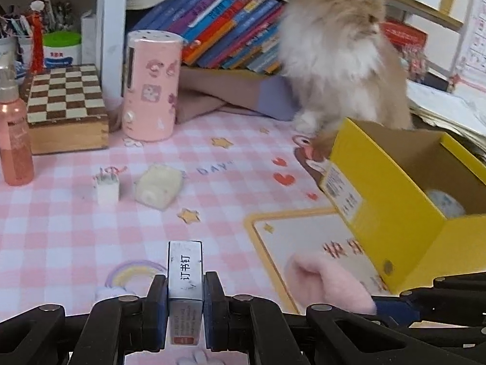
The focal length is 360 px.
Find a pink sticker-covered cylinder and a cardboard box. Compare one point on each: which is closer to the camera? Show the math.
Pink sticker-covered cylinder: pixel (152, 69), depth ≈ 48.7 cm
Cardboard box: pixel (380, 174), depth ≈ 38.5 cm
Depths: 38.5 < 48.7
Closer to the camera: cardboard box
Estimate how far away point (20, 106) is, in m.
0.38
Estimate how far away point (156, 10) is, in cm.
68.2
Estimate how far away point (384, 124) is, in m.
0.58
